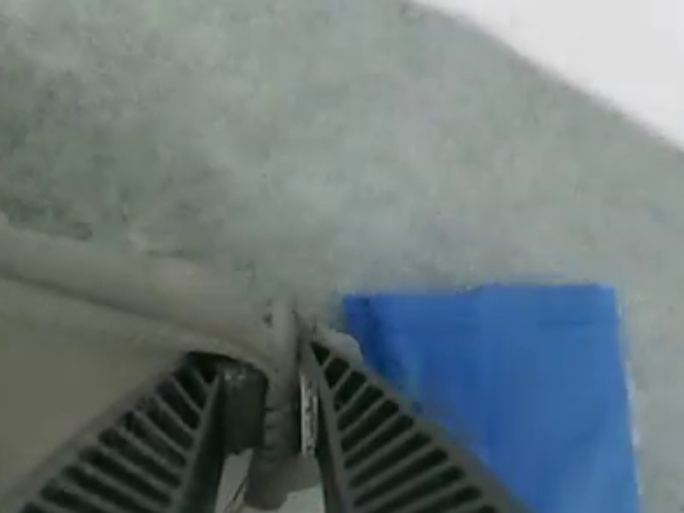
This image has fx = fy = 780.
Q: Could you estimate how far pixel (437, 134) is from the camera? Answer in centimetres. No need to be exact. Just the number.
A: 46
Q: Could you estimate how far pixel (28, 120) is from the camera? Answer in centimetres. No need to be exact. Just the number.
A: 37
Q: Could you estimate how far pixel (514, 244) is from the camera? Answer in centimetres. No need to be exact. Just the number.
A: 45
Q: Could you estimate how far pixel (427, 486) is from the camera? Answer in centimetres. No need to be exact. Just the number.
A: 10
